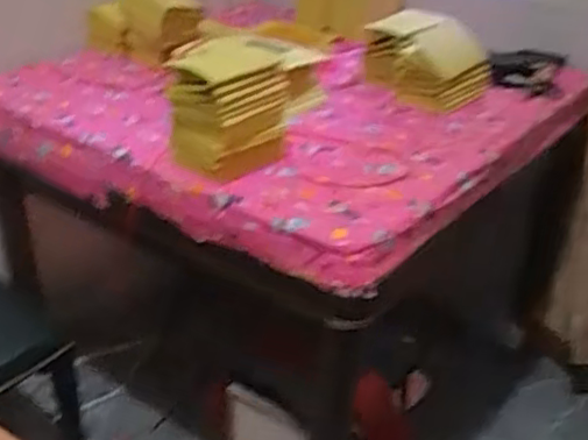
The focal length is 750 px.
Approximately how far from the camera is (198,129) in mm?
1213

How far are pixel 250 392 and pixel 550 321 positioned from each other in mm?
977

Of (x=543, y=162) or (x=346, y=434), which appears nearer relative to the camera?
(x=346, y=434)

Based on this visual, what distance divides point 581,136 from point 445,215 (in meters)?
0.742

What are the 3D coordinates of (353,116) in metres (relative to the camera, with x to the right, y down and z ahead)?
(0.120, -0.212, 1.551)

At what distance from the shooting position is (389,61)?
161.1 centimetres

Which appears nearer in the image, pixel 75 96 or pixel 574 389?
pixel 75 96

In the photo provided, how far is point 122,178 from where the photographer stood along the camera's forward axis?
52.33 inches

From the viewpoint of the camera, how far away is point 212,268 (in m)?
1.309

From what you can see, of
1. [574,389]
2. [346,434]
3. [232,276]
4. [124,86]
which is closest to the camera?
[232,276]

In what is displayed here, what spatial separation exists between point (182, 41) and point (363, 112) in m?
0.450

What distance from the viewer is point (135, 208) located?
53.23 inches

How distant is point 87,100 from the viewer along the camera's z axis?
1.570 m

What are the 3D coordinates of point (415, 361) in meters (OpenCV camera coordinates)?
(0.259, 0.305, 1.640)

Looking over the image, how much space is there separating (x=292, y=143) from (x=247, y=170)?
6.50 inches

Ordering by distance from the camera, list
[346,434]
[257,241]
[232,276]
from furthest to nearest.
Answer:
1. [346,434]
2. [232,276]
3. [257,241]

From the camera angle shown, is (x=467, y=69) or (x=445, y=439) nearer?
(x=467, y=69)

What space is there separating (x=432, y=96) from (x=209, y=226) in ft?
2.180

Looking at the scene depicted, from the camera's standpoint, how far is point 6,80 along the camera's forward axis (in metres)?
1.701

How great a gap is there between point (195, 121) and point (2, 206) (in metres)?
0.961

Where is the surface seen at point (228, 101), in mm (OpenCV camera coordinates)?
(-104, -187, 1180)

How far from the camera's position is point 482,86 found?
169.3 centimetres

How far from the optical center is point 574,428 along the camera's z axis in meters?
1.911
